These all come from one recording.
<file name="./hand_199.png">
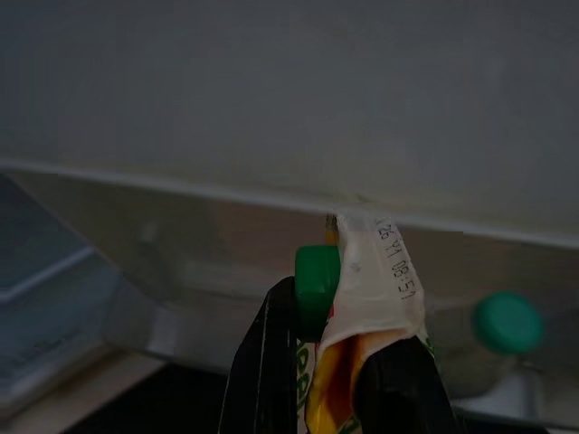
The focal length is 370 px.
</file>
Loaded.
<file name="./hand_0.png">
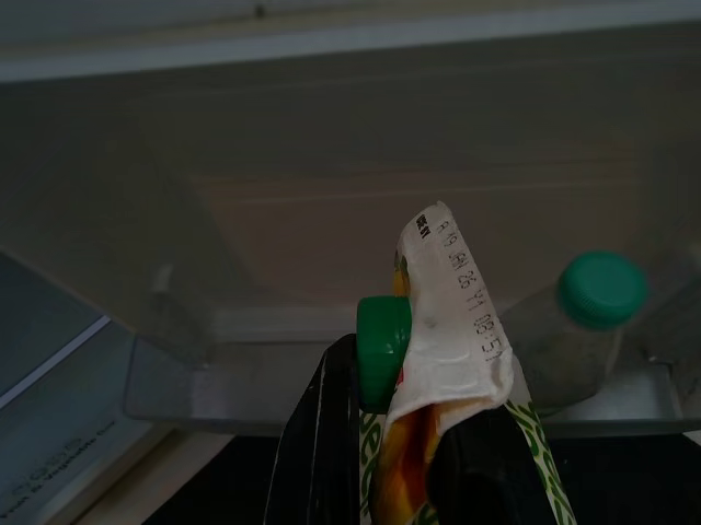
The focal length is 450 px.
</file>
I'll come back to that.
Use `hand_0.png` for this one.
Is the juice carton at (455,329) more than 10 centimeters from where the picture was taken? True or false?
False
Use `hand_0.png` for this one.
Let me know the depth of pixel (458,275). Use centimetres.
Roughly 8.2 centimeters
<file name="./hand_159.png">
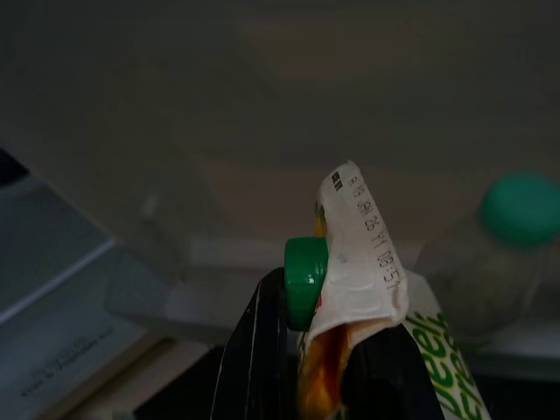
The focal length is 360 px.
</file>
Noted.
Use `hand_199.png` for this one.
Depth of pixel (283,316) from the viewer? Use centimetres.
Roughly 7.9 centimeters
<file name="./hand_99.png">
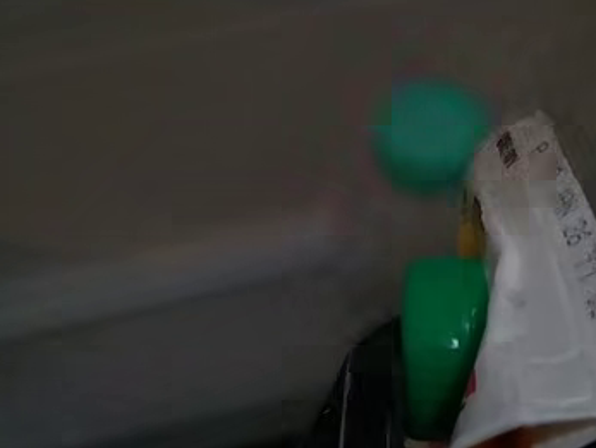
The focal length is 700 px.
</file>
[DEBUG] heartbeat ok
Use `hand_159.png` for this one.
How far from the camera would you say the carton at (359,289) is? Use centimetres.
Roughly 7.1 centimeters
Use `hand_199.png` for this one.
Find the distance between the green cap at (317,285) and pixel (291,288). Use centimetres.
Roughly 0.7 centimeters
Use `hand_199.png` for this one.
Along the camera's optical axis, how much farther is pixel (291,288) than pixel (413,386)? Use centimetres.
Roughly 2.7 centimeters
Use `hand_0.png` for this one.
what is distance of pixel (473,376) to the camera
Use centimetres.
Roughly 6.7 centimeters
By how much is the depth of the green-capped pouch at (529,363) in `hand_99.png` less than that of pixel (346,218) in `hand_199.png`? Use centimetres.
2.3 centimeters
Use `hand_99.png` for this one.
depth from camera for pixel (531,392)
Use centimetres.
Roughly 6.8 centimeters
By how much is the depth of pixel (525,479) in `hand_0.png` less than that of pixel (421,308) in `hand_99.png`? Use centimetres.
2.6 centimeters
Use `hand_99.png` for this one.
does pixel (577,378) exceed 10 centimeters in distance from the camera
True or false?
False
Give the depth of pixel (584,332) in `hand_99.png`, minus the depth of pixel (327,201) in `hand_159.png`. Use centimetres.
-2.2 centimeters
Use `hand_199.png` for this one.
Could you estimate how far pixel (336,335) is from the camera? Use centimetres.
Roughly 7.0 centimeters
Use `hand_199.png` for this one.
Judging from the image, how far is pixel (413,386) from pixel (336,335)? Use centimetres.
Roughly 1.6 centimeters
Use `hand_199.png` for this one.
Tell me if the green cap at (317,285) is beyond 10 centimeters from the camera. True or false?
False
